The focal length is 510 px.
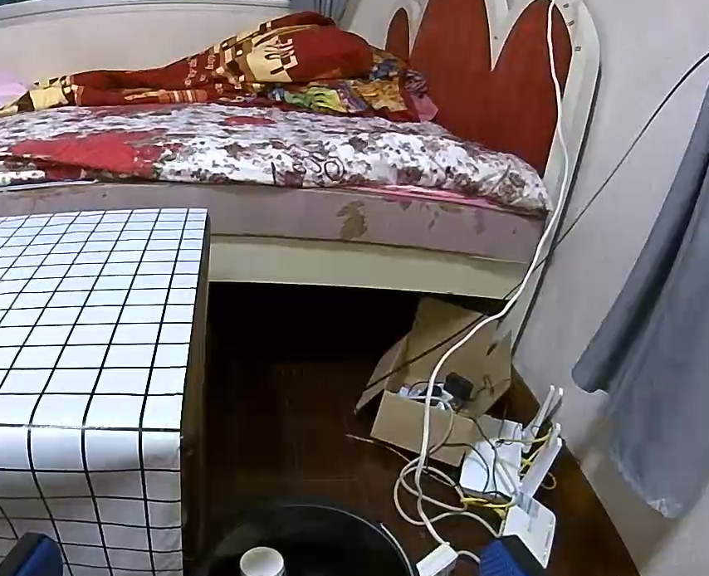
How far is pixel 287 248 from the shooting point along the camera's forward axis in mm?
965

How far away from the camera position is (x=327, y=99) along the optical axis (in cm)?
156.1

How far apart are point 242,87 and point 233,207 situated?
911 millimetres

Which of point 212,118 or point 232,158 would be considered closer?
point 232,158

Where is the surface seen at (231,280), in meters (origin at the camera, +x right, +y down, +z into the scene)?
(-0.236, -0.016, 0.970)

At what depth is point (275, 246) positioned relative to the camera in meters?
0.957

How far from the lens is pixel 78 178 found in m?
0.806

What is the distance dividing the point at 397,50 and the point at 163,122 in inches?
50.22

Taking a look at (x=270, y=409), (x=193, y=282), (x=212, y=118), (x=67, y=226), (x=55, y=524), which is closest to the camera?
(x=55, y=524)

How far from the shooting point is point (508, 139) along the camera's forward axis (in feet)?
3.992

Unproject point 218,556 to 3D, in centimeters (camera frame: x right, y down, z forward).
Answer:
(-14.1, 28.6, 47.8)

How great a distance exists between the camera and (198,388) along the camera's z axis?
421mm

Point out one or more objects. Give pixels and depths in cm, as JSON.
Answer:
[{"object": "white router", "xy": [520, 480], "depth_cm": 95.5}, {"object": "bed", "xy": [181, 150], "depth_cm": 86.8}]

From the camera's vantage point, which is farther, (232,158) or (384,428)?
(384,428)

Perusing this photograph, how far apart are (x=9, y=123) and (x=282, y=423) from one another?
111.7cm

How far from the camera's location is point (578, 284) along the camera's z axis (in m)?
1.034

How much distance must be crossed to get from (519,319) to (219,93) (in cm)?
118.0

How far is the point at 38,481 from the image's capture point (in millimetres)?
331
